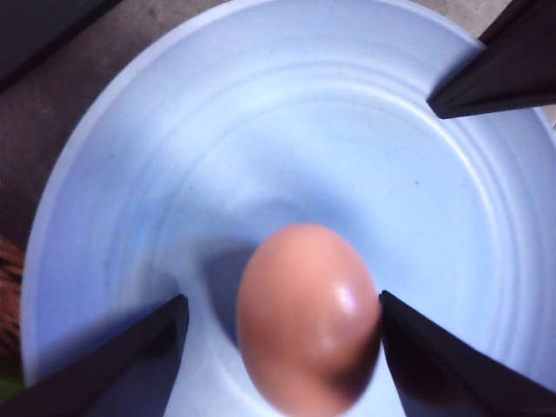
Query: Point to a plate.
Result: (304, 130)
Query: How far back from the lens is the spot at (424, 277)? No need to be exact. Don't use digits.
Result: seventeen centimetres
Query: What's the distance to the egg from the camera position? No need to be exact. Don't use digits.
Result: ten centimetres
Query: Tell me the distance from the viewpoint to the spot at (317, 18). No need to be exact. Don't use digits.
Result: thirteen centimetres
